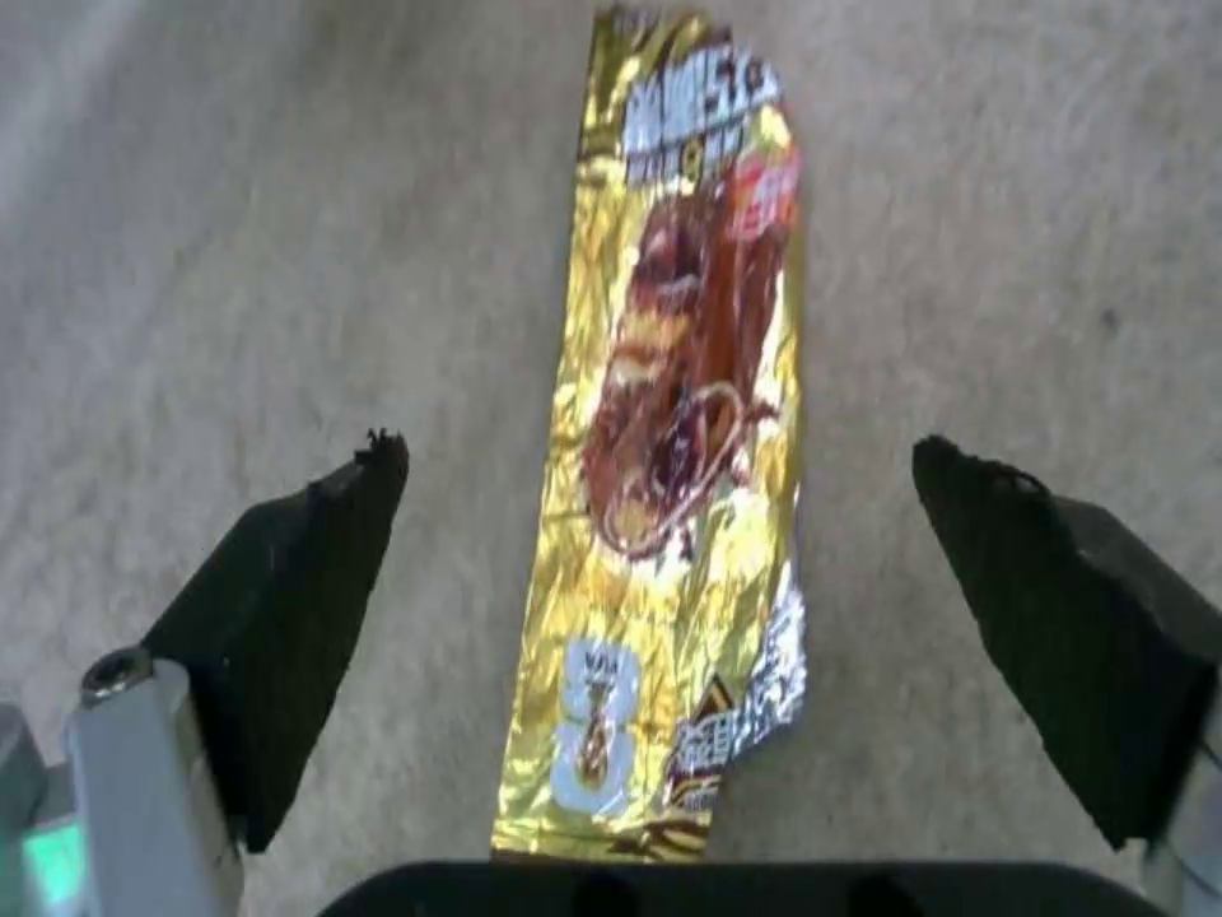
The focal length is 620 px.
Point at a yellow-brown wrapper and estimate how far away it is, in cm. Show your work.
Location: (660, 571)
Edge pixels: (551, 427), (797, 458)
Size in pixels = sqrt((797 - 551)**2 + (458 - 427)**2) = 248 px
Physical size ~ 6.5 cm
Distance from the camera = focal length * physical size / size in pixels = 620 * 6.5 / 248 = 16.2 cm
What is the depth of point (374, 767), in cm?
17.6
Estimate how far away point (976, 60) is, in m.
0.177
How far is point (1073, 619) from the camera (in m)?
0.083
